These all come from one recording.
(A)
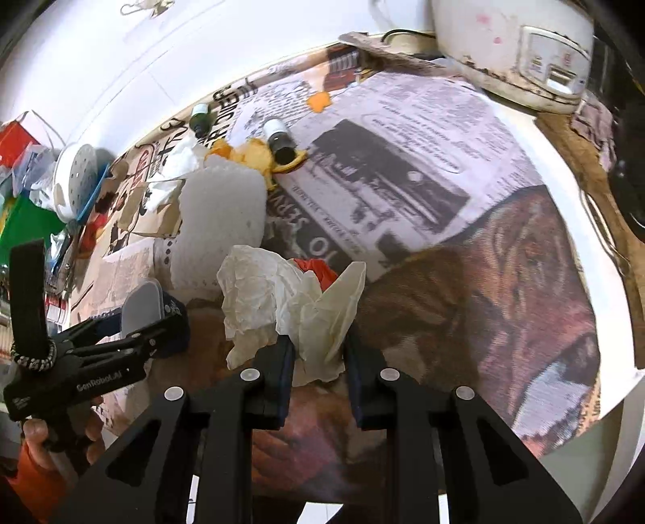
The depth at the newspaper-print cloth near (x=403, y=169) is 7.7 inches.
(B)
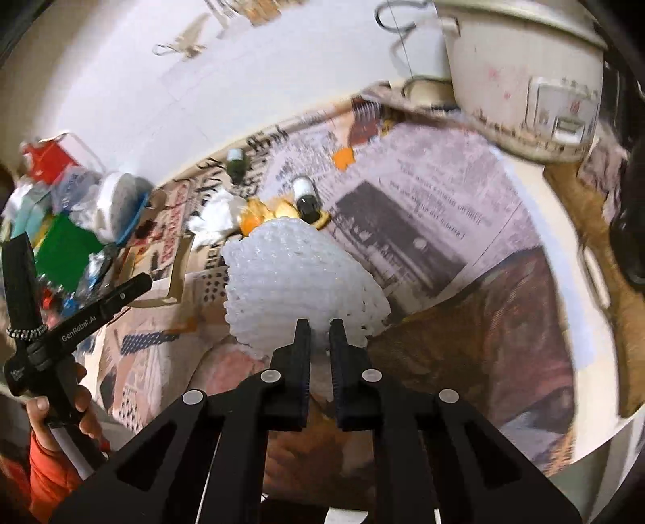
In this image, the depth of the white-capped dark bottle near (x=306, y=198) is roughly 11.3 inches.
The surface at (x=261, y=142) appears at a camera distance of 17.4 inches.
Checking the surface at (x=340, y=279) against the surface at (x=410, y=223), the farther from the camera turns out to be the surface at (x=410, y=223).
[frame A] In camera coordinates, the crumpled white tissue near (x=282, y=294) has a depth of 4.5 inches.
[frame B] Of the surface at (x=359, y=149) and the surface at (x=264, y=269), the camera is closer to the surface at (x=264, y=269).
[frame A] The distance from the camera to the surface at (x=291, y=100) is 11.9 inches.
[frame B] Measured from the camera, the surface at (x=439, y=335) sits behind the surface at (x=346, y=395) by 4.3 inches.
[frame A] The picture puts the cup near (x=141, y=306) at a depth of 6.9 inches.
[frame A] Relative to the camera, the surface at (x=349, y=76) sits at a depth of 11.4 inches.
